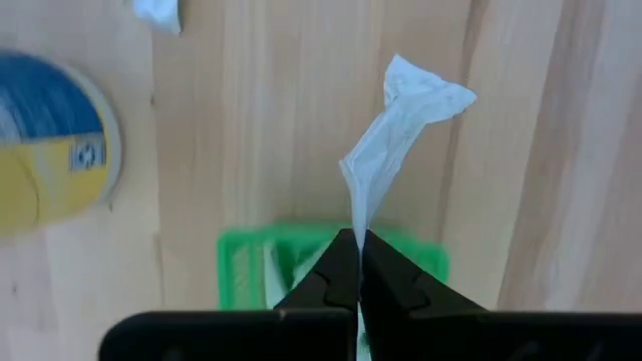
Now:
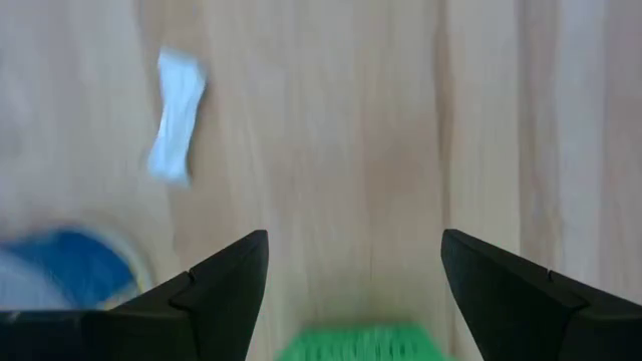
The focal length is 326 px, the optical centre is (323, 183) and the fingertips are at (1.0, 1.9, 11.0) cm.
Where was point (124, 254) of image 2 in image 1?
[93, 99]
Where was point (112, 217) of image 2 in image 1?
[83, 63]
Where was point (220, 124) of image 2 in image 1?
out of view
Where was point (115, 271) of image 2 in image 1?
[78, 113]
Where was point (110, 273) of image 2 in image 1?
[72, 113]
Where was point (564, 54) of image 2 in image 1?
out of view
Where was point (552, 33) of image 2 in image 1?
out of view
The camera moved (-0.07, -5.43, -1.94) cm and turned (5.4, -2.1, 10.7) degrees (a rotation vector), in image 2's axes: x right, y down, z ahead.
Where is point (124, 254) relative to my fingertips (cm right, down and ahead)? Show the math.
Same point in image 1: (93, 99)
Lens distortion: small
Without the rotation = (93, 99) rotated by (-5.4, 2.1, -10.7) degrees = (105, 174)
Shift in y = 174 - 254 = -80 px
Pixels from centre = 174 - 183 = -9 px
Depth = (focal length × move down - pixels from centre × move ahead) / shift = (326 × (-5.43) - (-9) × (-1.94)) / (-80) = (-1770.18 - 17.46) / (-80) = -1787.64 / (-80) = 22.3 cm
Right of the camera = (x - centre x) × depth / focal length = (124 - 323) × 22.3 / 326 = -13.6 cm
Down from the camera = (y - centre y) × depth / focal length = (254 - 183) × 22.3 / 326 = 4.9 cm
Offset = (right, down, depth) - fingertips = (-13.6, 4.9, 22.3) - (1.0, 1.9, 11.0) = (-14.6, 3.0, 11.3) cm
Between the fingers? no
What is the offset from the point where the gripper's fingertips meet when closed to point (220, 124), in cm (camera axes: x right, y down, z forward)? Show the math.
Same point in image 1: out of view, so can't triangulate
Estimated depth ≈ 21.1 cm
Right of the camera = (x - centre x) × depth / focal length = (220 - 323) × 21.1 / 326 = -6.7 cm
Down from the camera = (y - centre y) × depth / focal length = (124 - 183) × 21.1 / 326 = -3.8 cm
Offset = (right, down, depth) - fingertips = (-6.7, -3.8, 21.1) - (1.0, 1.9, 11.0) = (-7.7, -5.7, 10.1) cm
Between the fingers? no
